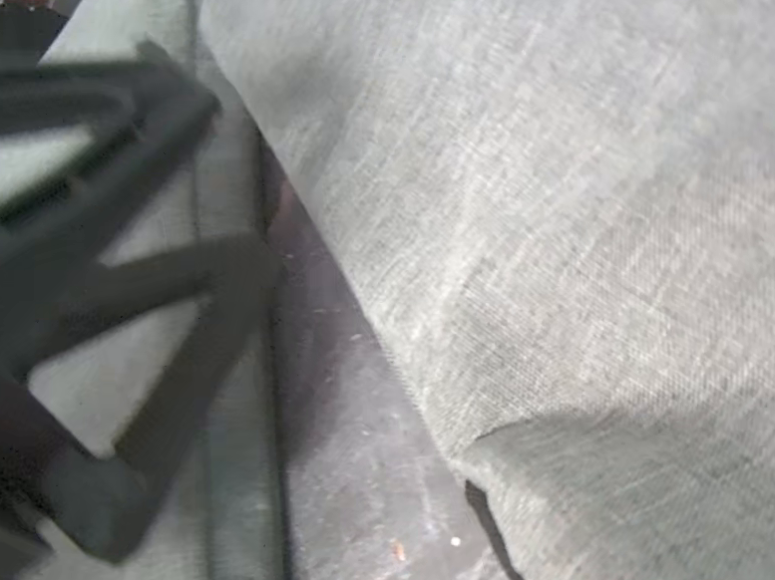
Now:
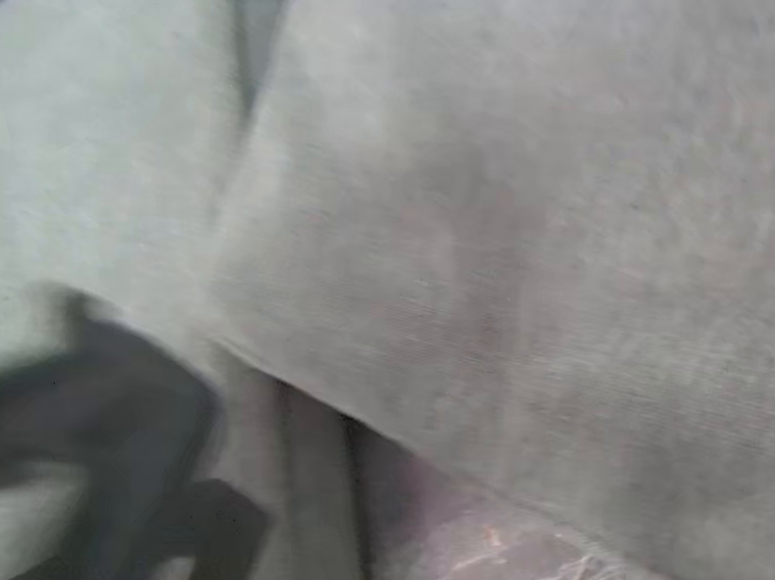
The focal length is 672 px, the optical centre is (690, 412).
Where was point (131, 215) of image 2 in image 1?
hidden
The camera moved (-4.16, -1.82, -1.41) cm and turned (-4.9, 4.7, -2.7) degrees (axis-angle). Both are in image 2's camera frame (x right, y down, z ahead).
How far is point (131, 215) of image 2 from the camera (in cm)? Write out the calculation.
Match in image 1: hidden, so can't triangulate
Depth by eye ≈ 24.6 cm
